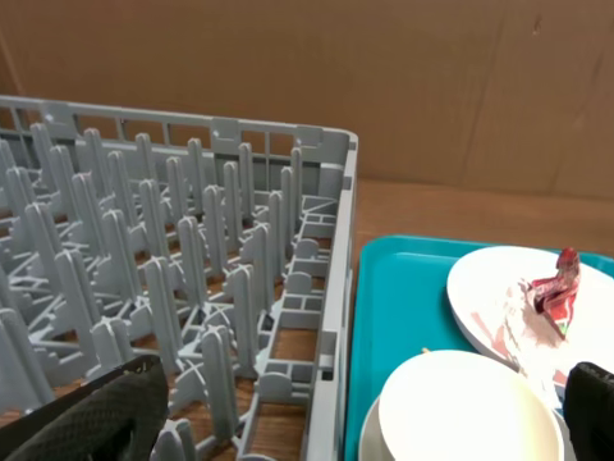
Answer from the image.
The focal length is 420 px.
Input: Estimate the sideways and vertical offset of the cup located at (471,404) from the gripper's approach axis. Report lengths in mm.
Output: It's 48 millimeters right and 82 millimeters down in the gripper's frame.
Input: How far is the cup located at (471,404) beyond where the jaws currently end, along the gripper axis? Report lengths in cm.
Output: 6.5 centimeters ahead.
